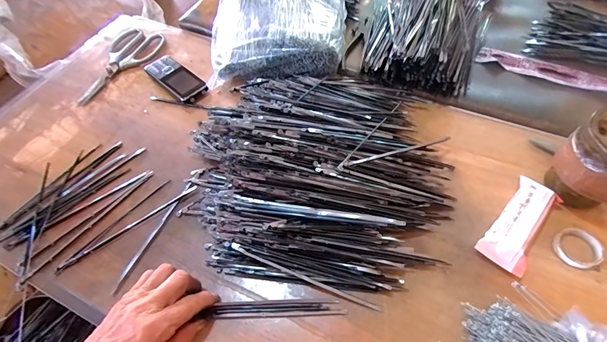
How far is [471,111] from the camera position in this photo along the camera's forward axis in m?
0.51

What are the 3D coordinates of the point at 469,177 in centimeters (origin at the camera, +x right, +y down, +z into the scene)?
(22.8, 0.8, 44.0)

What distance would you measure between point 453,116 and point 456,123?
0.01 m

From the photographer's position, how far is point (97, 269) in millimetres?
392

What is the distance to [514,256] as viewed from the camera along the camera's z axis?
36.1 cm

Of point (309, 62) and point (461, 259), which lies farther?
point (309, 62)

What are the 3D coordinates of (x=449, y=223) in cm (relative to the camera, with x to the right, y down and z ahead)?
(18.4, 6.6, 40.4)

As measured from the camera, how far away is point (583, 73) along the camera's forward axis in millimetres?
519

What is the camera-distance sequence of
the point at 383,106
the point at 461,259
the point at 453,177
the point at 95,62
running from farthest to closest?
the point at 95,62 → the point at 383,106 → the point at 453,177 → the point at 461,259

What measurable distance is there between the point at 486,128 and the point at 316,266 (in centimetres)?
33.6

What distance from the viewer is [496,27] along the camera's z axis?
0.59 m

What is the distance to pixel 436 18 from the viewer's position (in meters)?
0.51

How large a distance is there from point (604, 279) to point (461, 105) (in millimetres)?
285

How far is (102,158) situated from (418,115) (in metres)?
0.48

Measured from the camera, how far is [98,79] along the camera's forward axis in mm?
544

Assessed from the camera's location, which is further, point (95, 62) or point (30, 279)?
point (95, 62)

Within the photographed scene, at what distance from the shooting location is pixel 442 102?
51.8 cm

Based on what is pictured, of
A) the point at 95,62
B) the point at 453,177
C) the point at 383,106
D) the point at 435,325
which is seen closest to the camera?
the point at 435,325

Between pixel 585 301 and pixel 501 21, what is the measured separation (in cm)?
49.3

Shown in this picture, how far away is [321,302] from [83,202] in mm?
343

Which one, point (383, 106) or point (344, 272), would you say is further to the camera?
point (383, 106)

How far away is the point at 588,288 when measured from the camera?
0.36 metres

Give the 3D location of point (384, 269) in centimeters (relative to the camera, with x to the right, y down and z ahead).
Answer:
(9.4, 11.4, 37.2)
